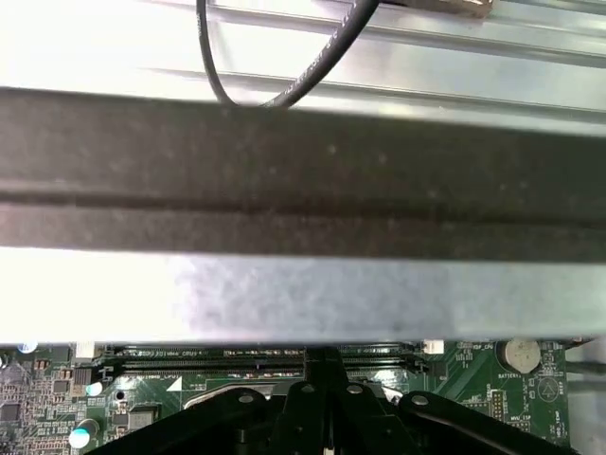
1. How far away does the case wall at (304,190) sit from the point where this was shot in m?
I'd estimate 0.029 m.
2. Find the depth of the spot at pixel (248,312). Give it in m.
Roughly 0.029 m from the viewpoint.
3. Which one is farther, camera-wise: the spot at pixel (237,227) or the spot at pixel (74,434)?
That's the spot at pixel (74,434).
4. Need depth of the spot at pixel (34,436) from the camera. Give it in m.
The spot at pixel (34,436) sits about 0.158 m away.
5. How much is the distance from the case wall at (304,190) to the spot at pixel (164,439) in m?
I'd say 0.073 m.
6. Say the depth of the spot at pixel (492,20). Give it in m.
It's roughly 0.241 m from the lens.
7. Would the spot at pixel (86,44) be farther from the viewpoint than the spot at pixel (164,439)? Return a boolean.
true
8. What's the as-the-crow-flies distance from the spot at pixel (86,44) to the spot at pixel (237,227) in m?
Approximately 0.228 m.
